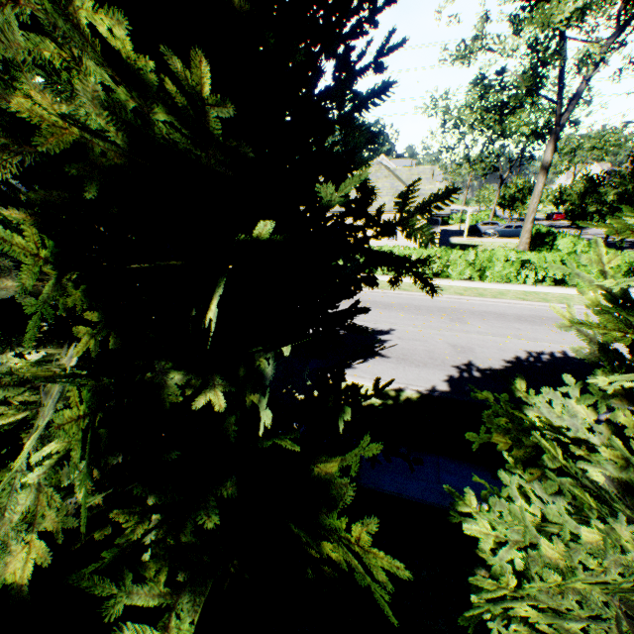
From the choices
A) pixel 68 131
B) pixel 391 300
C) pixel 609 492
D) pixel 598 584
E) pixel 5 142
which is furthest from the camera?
pixel 391 300

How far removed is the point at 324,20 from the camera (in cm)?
189

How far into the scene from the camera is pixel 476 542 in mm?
4324

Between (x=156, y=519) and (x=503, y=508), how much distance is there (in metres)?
2.98

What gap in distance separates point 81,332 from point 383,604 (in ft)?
7.04

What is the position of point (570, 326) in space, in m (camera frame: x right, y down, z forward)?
(2.00, 0.07, 2.50)

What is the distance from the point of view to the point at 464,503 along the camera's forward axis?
3027 millimetres

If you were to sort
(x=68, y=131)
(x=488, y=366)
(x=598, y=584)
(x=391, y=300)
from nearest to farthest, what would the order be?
1. (x=68, y=131)
2. (x=598, y=584)
3. (x=488, y=366)
4. (x=391, y=300)

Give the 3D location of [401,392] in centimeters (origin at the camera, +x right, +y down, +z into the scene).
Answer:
(210, 188, 786)

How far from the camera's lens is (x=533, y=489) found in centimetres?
369

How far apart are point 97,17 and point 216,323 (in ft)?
6.56

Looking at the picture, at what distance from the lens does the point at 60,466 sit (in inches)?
56.4

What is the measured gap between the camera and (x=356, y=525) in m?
1.63

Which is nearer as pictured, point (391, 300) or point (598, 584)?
point (598, 584)

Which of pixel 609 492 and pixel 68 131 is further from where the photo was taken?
pixel 609 492

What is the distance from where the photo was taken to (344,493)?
1.90m

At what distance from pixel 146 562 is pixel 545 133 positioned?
5154 cm

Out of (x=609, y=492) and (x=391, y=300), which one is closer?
(x=609, y=492)

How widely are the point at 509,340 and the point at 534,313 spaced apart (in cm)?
364

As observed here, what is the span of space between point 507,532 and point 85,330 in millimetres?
3461

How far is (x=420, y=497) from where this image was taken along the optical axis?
436 centimetres

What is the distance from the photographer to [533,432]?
8.68 ft

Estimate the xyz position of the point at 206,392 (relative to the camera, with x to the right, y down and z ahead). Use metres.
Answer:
(-0.71, 0.49, 2.04)
